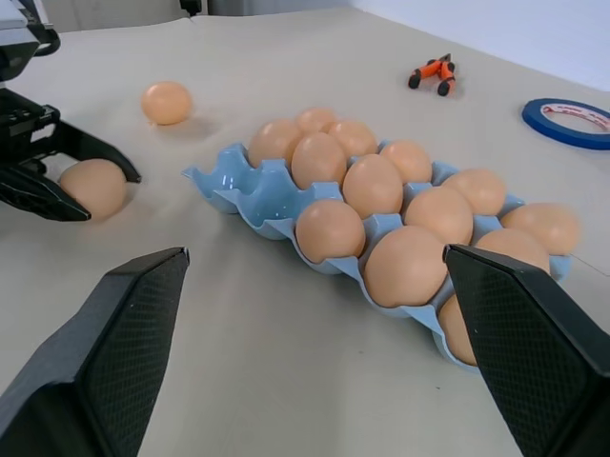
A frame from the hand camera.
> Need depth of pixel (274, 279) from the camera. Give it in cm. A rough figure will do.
around 24 cm
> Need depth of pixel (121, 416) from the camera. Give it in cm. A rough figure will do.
around 6 cm
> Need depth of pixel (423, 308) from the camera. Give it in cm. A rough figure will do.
around 19 cm
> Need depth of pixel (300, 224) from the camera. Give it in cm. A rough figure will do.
around 22 cm
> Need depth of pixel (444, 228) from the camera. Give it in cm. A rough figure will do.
around 22 cm
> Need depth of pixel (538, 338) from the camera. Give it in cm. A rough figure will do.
around 7 cm
